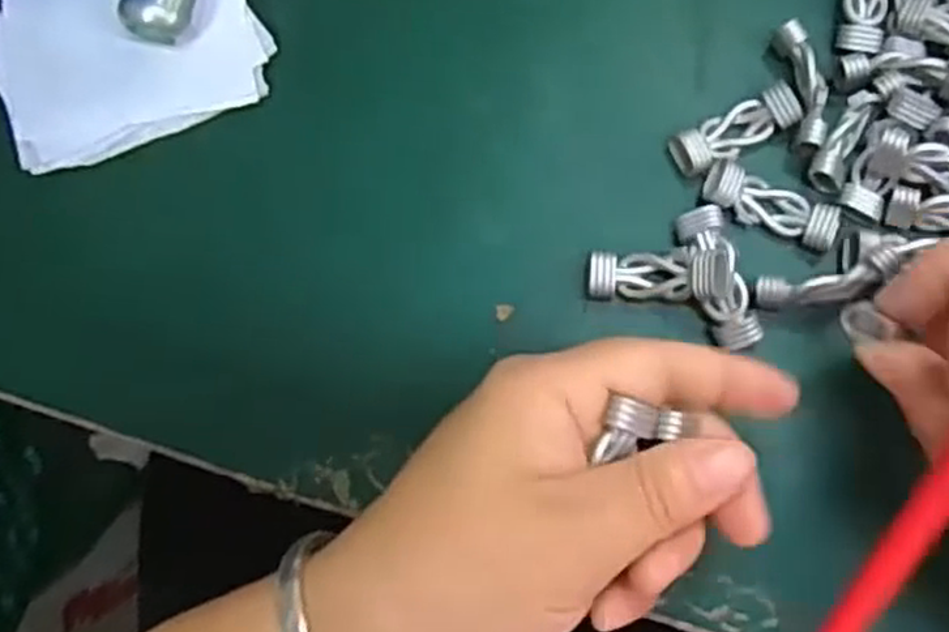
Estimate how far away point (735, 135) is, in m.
0.29
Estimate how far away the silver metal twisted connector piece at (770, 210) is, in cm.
28.7
